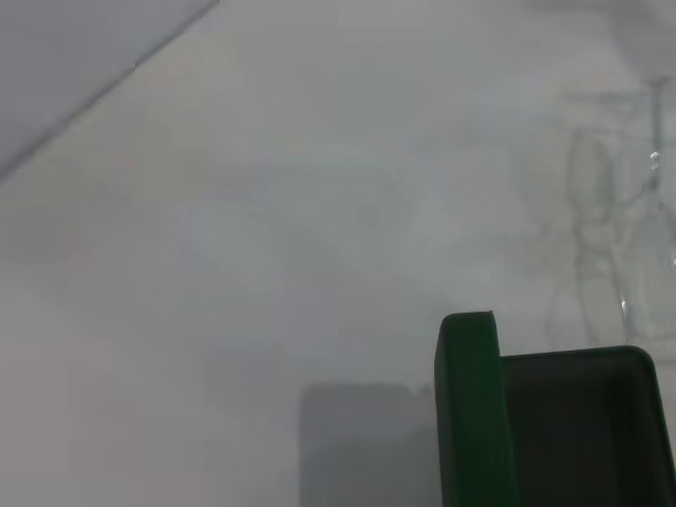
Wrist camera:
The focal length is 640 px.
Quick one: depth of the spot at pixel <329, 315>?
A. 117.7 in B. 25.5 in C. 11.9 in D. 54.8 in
C.
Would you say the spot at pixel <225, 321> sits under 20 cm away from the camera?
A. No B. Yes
A.
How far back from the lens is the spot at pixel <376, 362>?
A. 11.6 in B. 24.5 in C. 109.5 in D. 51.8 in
A.
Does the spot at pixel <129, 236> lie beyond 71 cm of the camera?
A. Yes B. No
B.
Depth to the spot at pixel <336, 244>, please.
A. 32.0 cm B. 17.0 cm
A.
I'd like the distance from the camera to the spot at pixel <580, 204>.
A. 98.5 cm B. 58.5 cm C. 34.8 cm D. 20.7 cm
C.
